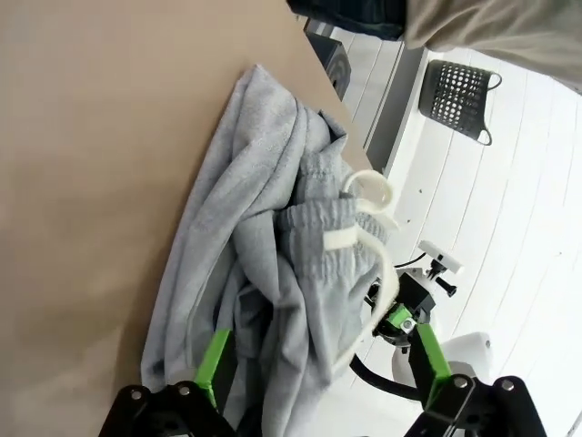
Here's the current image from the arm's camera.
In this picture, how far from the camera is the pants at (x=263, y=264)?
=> 0.15m.
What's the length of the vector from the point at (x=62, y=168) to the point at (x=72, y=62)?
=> 0.03m.
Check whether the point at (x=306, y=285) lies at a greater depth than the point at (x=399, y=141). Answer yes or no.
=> No.
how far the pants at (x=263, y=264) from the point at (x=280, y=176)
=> 0.04m.
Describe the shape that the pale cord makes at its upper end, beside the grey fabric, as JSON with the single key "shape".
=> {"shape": "loop"}
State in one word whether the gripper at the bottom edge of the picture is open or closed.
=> Open
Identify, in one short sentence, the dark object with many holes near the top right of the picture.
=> It is a dark grey basket with handles.
